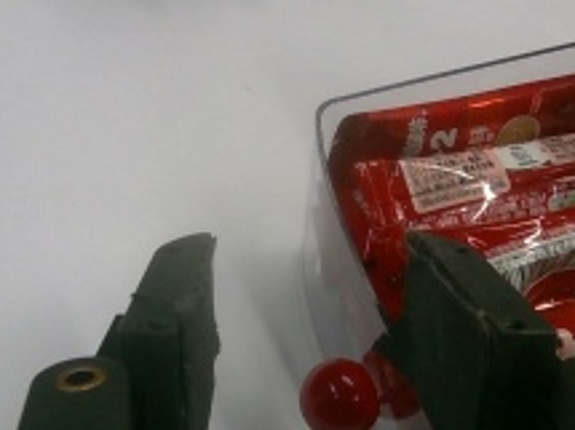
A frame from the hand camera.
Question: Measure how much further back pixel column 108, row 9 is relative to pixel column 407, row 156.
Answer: 100 mm

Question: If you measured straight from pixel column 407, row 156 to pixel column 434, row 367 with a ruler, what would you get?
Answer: 69 mm

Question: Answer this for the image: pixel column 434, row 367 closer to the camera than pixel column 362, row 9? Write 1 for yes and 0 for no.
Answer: 1

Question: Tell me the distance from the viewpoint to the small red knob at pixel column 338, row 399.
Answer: 97 mm

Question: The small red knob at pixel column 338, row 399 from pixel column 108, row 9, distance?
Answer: 206 mm

